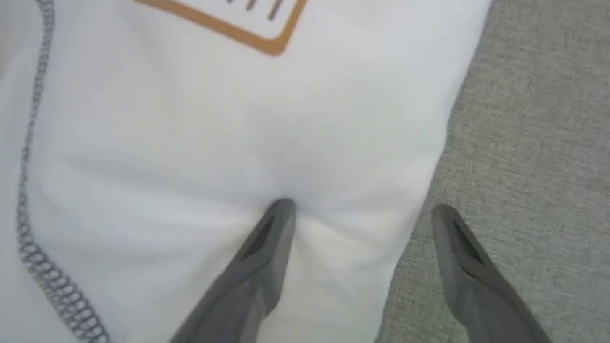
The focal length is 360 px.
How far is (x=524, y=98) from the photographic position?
0.369 ft

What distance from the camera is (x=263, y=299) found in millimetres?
81

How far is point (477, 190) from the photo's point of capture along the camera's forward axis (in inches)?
4.42

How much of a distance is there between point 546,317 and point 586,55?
0.090 metres

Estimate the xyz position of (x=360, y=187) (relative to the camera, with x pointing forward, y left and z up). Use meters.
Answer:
(0.101, -0.016, -0.004)

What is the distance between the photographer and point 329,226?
4.08 inches

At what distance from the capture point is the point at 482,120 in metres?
0.114

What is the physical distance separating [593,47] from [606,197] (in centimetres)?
5.2

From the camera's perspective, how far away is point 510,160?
4.39 inches

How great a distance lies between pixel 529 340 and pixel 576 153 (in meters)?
0.079

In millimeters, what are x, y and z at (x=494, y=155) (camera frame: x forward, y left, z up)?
(112, -63, 5)

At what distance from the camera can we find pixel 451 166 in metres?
0.114

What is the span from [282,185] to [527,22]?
0.330 ft

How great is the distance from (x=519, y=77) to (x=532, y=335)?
0.287 ft

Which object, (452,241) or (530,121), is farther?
(530,121)

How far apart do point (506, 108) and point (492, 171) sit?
0.022m

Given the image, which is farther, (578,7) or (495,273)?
(578,7)

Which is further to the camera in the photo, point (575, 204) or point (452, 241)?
point (575, 204)

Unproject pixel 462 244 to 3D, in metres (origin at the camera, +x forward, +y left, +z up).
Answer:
(0.085, -0.039, -0.018)

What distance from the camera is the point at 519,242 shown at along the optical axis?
0.109 m

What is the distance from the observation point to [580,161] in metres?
0.108
